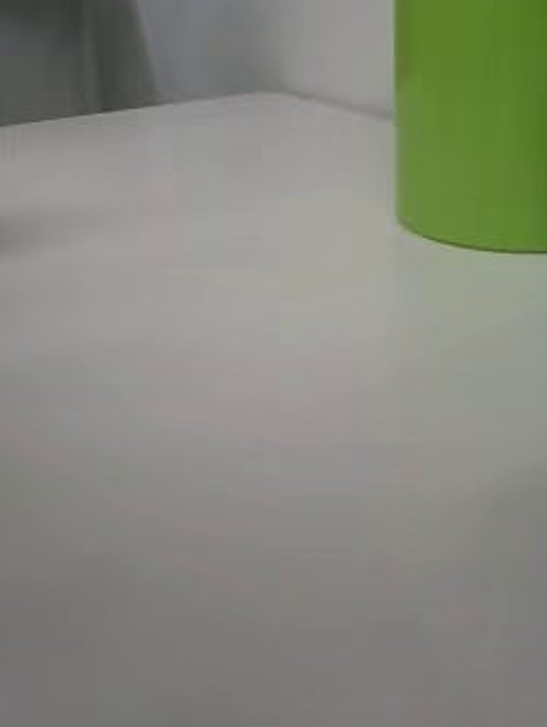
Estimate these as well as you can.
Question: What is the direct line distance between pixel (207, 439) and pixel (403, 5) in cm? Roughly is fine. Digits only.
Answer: 31

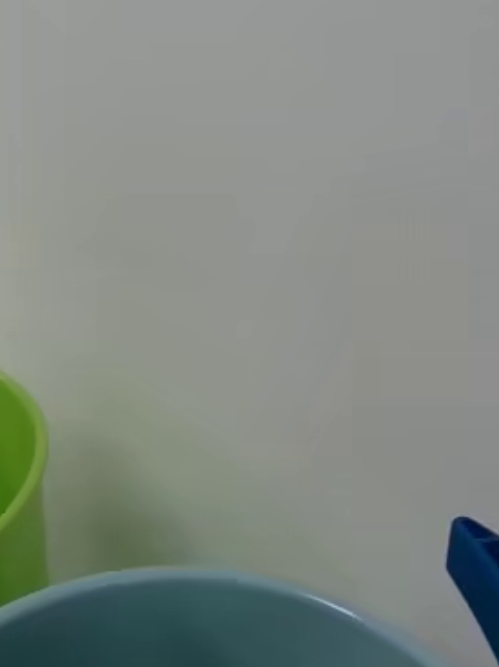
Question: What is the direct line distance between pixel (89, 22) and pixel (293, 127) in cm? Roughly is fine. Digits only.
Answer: 11

